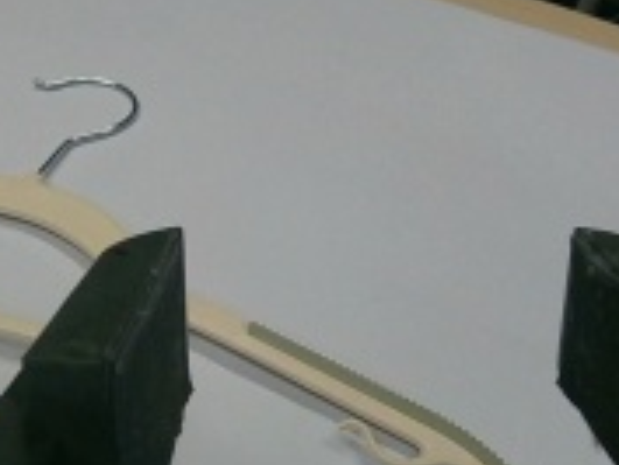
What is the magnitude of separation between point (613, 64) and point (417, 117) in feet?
0.44

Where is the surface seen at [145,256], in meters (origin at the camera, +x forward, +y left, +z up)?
(0.093, 0.020, -0.003)

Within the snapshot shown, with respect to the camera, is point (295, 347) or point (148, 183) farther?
point (148, 183)

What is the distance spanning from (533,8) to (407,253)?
0.27m

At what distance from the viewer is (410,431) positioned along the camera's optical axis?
0.22 m

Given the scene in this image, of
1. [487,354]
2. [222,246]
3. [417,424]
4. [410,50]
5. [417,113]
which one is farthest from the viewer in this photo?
[410,50]

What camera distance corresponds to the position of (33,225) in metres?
0.28

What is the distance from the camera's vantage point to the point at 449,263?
0.28 m

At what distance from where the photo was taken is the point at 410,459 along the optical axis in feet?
0.72

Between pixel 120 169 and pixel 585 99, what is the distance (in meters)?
0.23

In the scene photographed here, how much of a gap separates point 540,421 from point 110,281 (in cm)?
17.8

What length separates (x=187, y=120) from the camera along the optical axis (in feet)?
1.11

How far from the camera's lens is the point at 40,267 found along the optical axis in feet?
0.86

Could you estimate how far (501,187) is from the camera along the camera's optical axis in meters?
0.32

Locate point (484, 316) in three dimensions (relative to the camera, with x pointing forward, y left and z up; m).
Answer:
(0.261, -0.060, -0.029)

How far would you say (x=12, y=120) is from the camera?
1.071 feet

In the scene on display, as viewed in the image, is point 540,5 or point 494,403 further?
point 540,5

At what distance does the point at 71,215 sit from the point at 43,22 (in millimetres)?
159

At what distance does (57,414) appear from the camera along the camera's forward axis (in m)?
0.07

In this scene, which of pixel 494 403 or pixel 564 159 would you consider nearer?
pixel 494 403

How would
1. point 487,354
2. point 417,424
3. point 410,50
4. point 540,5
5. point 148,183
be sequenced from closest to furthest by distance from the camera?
point 417,424
point 487,354
point 148,183
point 410,50
point 540,5

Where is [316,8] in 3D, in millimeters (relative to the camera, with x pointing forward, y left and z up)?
(434, -4, 127)
